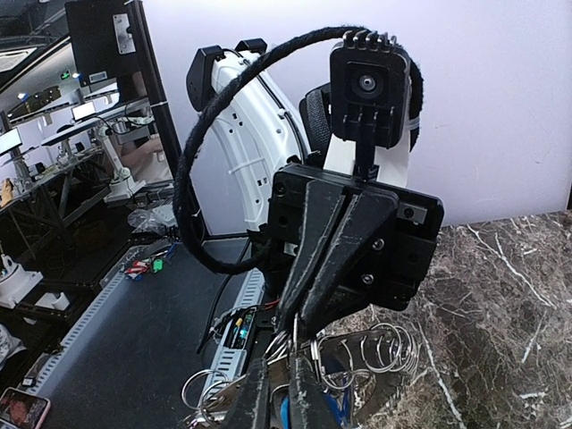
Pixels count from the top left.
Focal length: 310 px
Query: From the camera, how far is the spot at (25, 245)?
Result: 94.5 inches
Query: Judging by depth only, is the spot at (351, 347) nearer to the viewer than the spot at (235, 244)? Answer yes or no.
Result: Yes
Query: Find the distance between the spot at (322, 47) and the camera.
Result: 21.1 inches
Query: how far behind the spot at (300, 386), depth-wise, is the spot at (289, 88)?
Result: 20.2 inches
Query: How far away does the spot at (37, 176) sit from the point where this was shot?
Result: 106.5 inches
